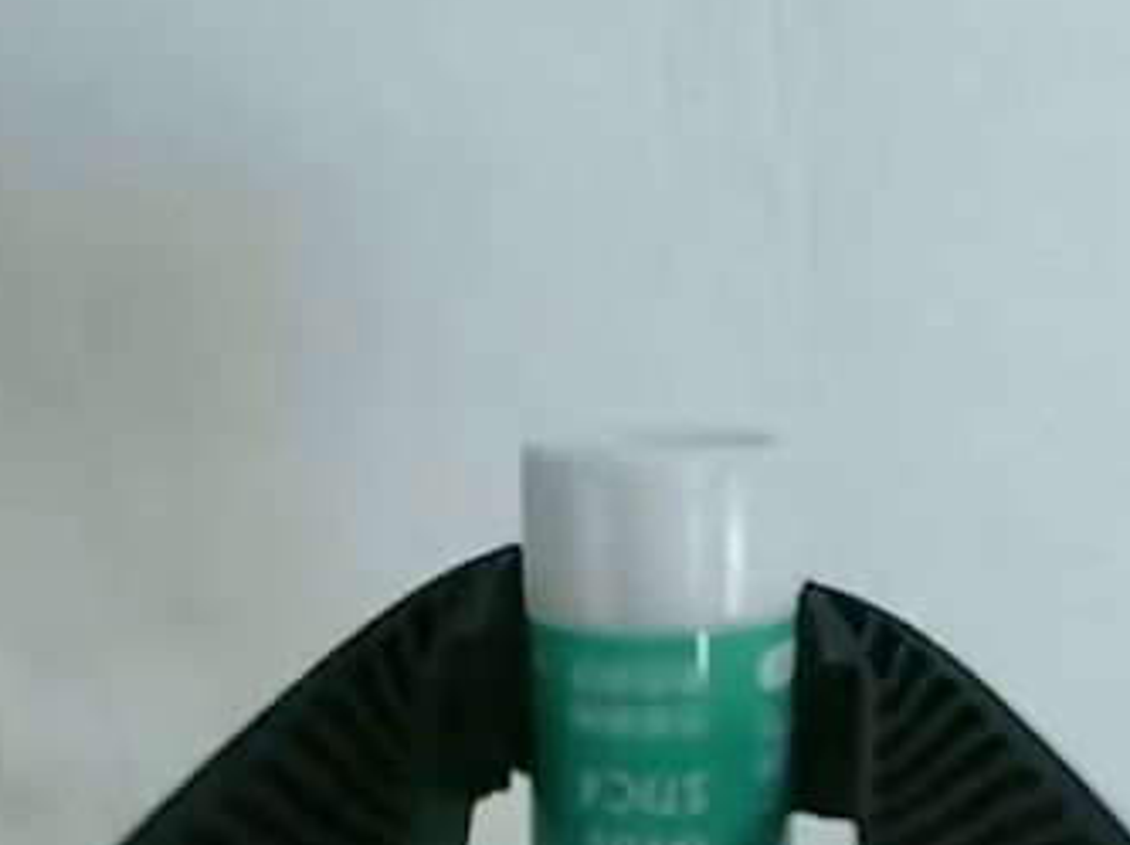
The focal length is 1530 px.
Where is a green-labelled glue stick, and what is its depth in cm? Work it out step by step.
Pixel: (663, 575)
Opposite edges: (537, 828), (782, 828)
Size in the image = 782 − 537 = 245 px
Real size ≈ 2.0 cm
Distance from the camera = focal length × real size ÷ size in the image = 1530 × 2.0 ÷ 245 = 12.5 cm
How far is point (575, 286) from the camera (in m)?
0.238
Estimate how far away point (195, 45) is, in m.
0.236
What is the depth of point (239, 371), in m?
0.236
